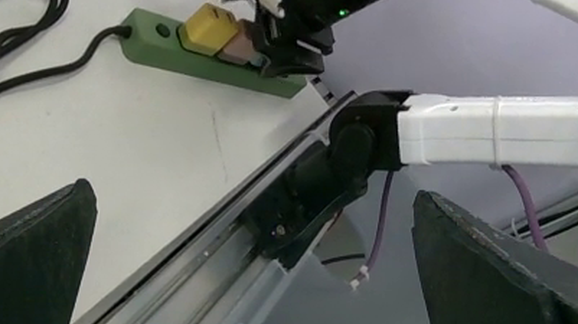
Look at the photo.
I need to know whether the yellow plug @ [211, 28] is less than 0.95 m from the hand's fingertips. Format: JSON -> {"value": true}
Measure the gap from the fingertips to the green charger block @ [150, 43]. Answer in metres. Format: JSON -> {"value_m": 0.41}
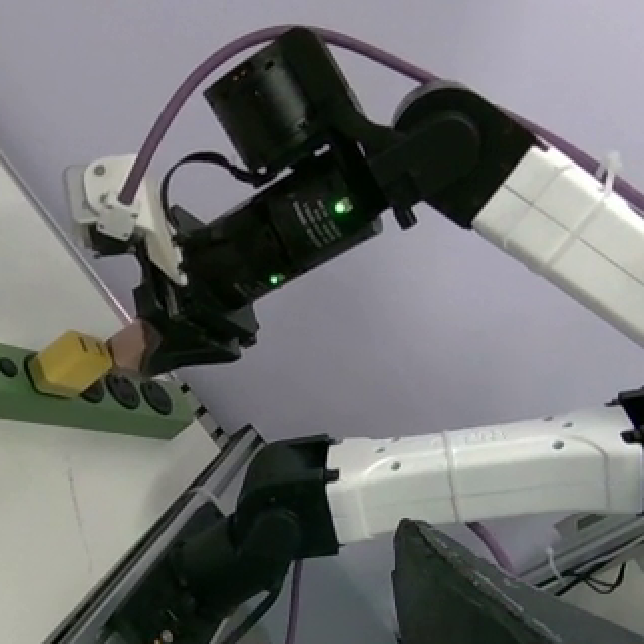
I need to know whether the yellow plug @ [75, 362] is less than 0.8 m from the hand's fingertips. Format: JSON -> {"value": true}
